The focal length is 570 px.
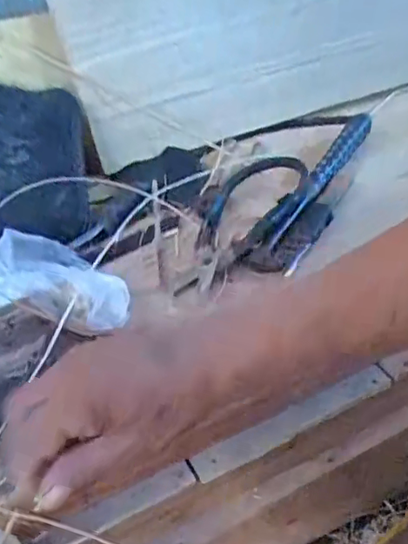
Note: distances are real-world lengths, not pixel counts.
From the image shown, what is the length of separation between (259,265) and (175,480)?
221mm

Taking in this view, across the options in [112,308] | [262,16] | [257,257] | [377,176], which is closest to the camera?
[112,308]

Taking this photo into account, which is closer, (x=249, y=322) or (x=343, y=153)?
(x=249, y=322)

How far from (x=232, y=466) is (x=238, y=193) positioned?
0.316 meters

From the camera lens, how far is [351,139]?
0.702m

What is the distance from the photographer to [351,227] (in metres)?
0.616

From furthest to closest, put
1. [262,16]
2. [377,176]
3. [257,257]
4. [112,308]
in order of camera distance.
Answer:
[262,16] > [377,176] > [257,257] > [112,308]

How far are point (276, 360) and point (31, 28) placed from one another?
1.541ft

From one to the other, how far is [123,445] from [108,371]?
0.040 m

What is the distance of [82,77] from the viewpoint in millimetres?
694

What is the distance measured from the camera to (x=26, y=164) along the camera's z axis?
606 millimetres

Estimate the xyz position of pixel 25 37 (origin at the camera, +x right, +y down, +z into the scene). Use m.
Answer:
(-0.204, -0.263, 0.705)

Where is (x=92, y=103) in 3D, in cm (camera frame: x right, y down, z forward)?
(-13.2, -19.6, 71.9)

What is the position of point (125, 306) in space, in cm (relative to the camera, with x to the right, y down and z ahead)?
(-6.9, 3.2, 50.5)

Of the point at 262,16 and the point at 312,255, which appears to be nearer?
the point at 312,255

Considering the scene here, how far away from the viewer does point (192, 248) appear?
58.3 cm

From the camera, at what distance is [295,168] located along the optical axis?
663 millimetres

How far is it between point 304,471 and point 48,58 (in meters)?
0.532

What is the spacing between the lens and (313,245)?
582 millimetres

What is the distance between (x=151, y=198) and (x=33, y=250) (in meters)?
0.152

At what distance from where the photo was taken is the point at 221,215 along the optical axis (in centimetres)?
62.9

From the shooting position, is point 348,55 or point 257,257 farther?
point 348,55

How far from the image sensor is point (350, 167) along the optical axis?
0.681 metres
